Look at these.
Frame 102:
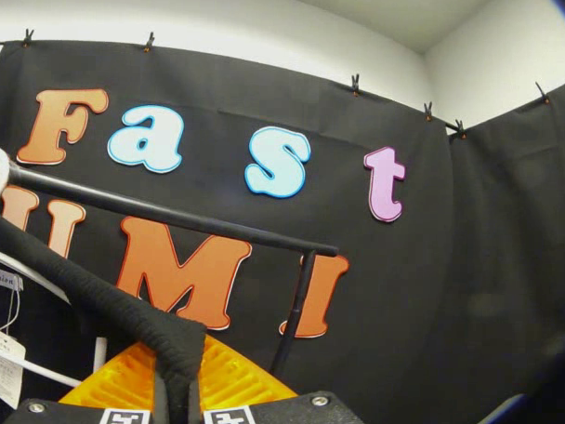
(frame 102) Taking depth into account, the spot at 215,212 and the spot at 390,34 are 252.5 centimetres apart.
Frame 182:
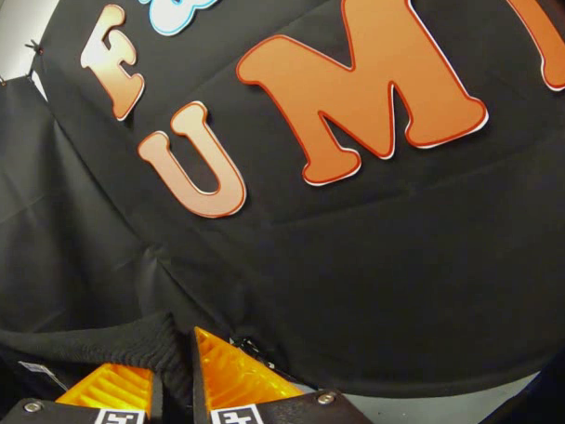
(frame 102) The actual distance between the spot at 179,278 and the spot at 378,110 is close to 107.2 centimetres.
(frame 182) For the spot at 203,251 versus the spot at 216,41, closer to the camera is the spot at 216,41.
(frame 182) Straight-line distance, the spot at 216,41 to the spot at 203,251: 67.4 centimetres.
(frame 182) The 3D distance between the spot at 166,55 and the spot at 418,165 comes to 62.2 centimetres.
